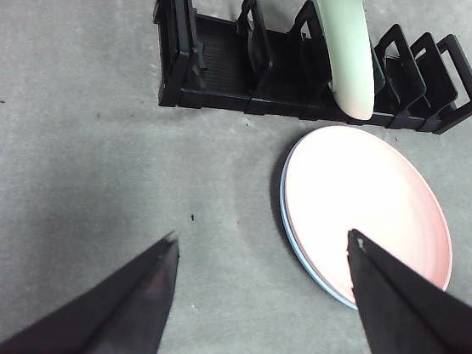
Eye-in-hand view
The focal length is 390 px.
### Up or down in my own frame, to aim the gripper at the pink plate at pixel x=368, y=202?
down

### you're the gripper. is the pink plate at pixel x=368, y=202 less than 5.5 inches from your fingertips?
no

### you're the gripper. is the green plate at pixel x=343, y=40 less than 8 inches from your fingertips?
no

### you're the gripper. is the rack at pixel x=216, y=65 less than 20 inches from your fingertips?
yes

